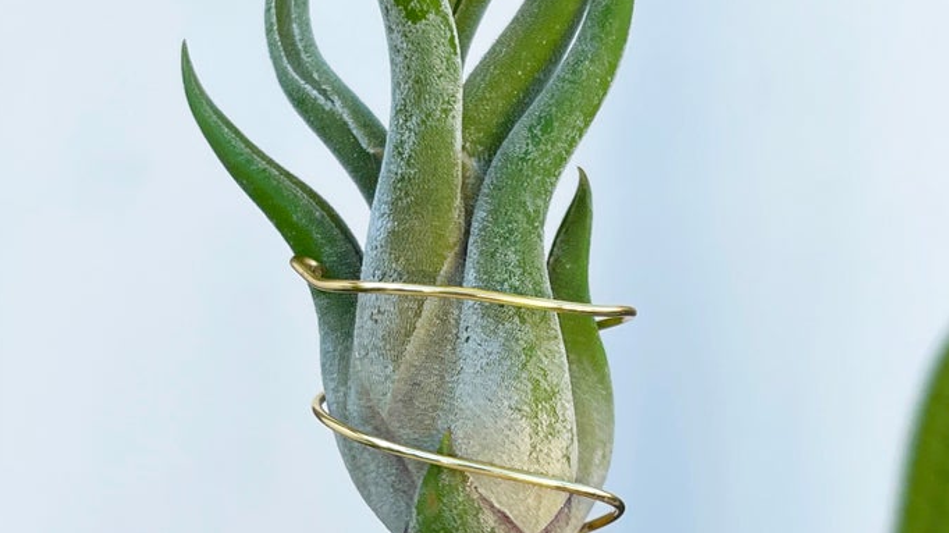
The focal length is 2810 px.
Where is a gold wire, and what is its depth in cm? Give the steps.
Pixel: (458, 292)
Edges: (291, 265), (638, 317)
Apparent span = sqrt((638 - 291)^2 + (317 - 265)^2) = 351 px
Real span: about 3.7 cm
Distance from the camera = focal length * real span / apparent span = 2810 * 3.7 / 351 = 29.6 cm
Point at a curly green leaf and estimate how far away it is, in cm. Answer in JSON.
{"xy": [564, 96], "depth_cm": 28.3}
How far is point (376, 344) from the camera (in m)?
0.292
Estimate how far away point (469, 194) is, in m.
0.292
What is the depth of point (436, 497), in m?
0.292
